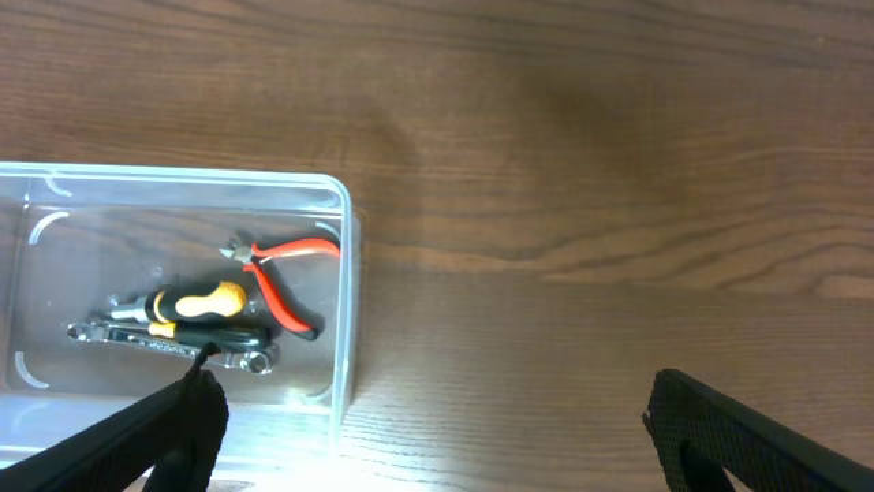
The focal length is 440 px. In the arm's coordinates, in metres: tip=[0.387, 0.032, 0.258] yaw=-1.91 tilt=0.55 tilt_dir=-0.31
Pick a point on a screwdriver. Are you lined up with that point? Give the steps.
Screwdriver: at (208, 301)
Where the gripper would land: (440, 327)
Offset right in the picture ≈ -0.179 m
Offset up in the picture ≈ 0.021 m
Picture right, in the arm's axes = (cos(yaw), sin(yaw)) = (cos(-1.91), sin(-1.91)) = (-0.333, -0.943)
Picture up, in the arm's axes = (-sin(yaw), cos(yaw)) = (0.943, -0.333)
Move = offset right × picture right + offset up × picture up = -0.179 × (-0.333, -0.943) + 0.021 × (0.943, -0.333) = (0.079, 0.162) m
Target = tip + move = (0.387, 0.032) + (0.079, 0.162) = (0.466, 0.194) m
Length of the move = √(0.079² + 0.162²) = 0.180 m
Lined up (within 0.02 m)? 0.180 ≥ 0.02, so no
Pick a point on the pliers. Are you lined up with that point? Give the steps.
Pliers: at (247, 253)
Where the gripper would land: (440, 327)
Offset right in the picture ≈ -0.160 m
Offset up in the picture ≈ 0.059 m
Picture right, in the arm's axes = (cos(yaw), sin(yaw)) = (cos(-1.91), sin(-1.91)) = (-0.333, -0.943)
Picture up, in the arm's axes = (-sin(yaw), cos(yaw)) = (0.943, -0.333)
Move = offset right × picture right + offset up × picture up = -0.160 × (-0.333, -0.943) + 0.059 × (0.943, -0.333) = (0.109, 0.131) m
Target = tip + move = (0.387, 0.032) + (0.109, 0.131) = (0.496, 0.163) m
Length of the move = √(0.109² + 0.131²) = 0.170 m
Lined up (within 0.02 m)? 0.170 ≥ 0.02, so no
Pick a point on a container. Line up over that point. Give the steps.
Container: at (116, 231)
Where the gripper would land: (440, 327)
Offset right in the picture ≈ -0.276 m
Offset up in the picture ≈ 0.079 m
Picture right, in the arm's axes = (cos(yaw), sin(yaw)) = (cos(-1.91), sin(-1.91)) = (-0.333, -0.943)
Picture up, in the arm's axes = (-sin(yaw), cos(yaw)) = (0.943, -0.333)
Move = offset right × picture right + offset up × picture up = -0.276 × (-0.333, -0.943) + 0.079 × (0.943, -0.333) = (0.166, 0.234) m
Target = tip + move = (0.387, 0.032) + (0.166, 0.234) = (0.553, 0.266) m
Length of the move = √(0.166² + 0.234²) = 0.287 m
Lined up already (within 0.02 m)? 0.287 ≥ 0.02, so no
